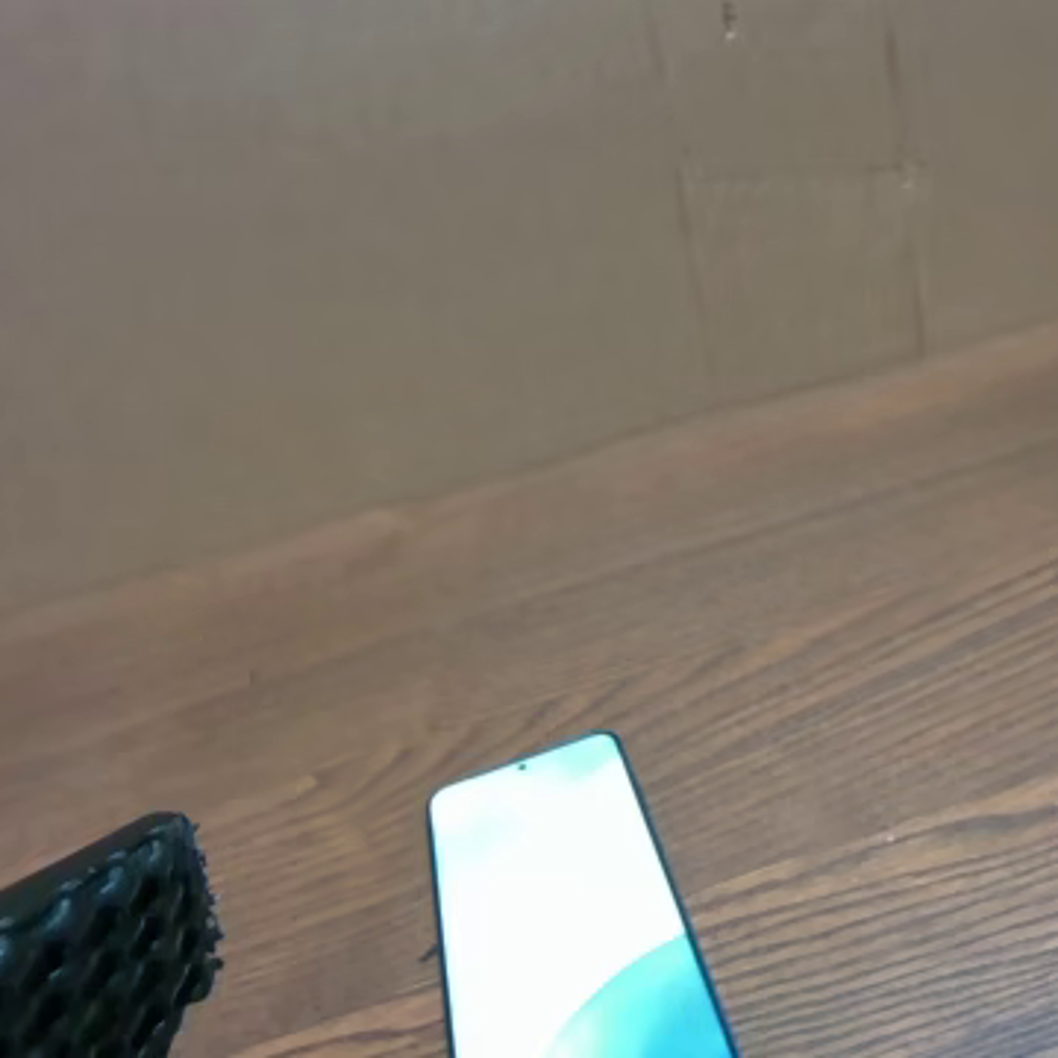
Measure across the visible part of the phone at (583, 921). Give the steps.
Physical span ≈ 7.4 cm
Edge pixels: (443, 968), (674, 891)
Span in the image = √((674 − 443)² + (968 − 891)²) = 243 px
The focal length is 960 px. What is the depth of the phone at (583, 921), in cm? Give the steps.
Depth = focal length × physical span / span in the image = 960 × 7.4 / 243 = 29.2 cm
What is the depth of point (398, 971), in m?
0.300
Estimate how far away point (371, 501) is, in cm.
61.2
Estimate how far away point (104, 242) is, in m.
0.520
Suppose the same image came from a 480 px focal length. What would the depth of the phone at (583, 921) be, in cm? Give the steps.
Depth = focal length × physical span / span in the image = 480 × 7.4 / 243 = 14.6 cm
